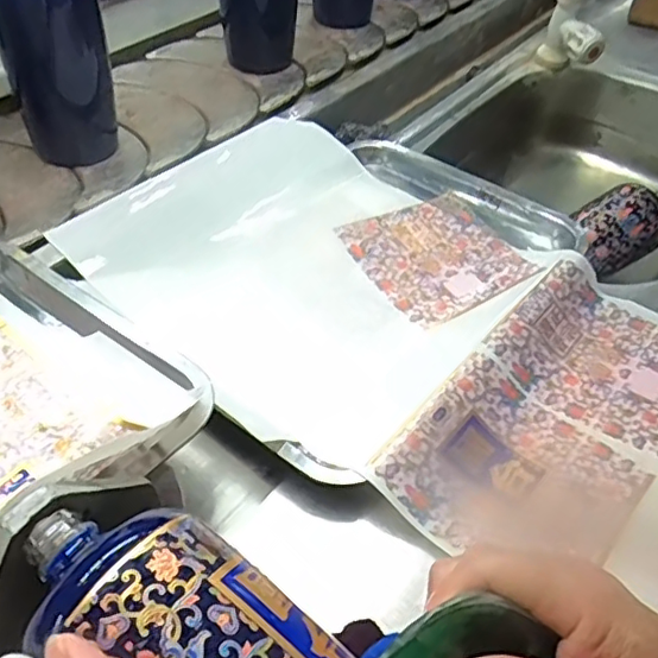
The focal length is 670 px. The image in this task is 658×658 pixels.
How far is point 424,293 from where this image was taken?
1.789 ft

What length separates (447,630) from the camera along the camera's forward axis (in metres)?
0.229

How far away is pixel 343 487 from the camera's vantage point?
0.397 meters

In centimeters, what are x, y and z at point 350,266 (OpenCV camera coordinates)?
(1.9, -5.2, 56.9)

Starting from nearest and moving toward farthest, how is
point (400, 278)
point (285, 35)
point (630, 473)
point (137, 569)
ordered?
1. point (137, 569)
2. point (630, 473)
3. point (400, 278)
4. point (285, 35)

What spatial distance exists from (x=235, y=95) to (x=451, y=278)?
33.9 centimetres

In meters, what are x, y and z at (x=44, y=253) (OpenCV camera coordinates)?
(-0.218, -0.057, 0.523)

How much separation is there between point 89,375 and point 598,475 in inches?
12.96

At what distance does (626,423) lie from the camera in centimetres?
45.3

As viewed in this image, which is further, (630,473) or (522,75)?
(522,75)

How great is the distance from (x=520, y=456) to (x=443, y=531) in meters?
0.082

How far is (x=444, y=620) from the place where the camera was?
0.229 m

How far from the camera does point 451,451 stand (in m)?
0.424

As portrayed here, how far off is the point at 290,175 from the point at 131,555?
1.471 ft

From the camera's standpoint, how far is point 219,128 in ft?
2.240

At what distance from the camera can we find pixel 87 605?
0.722ft

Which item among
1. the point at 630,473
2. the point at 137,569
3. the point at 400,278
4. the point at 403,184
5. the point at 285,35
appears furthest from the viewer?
the point at 285,35

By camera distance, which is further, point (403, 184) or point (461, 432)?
point (403, 184)

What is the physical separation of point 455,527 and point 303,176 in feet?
1.195

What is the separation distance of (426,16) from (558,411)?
2.162ft

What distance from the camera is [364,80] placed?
75.5 cm

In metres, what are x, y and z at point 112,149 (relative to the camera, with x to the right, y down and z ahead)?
(-0.204, -0.169, 0.649)
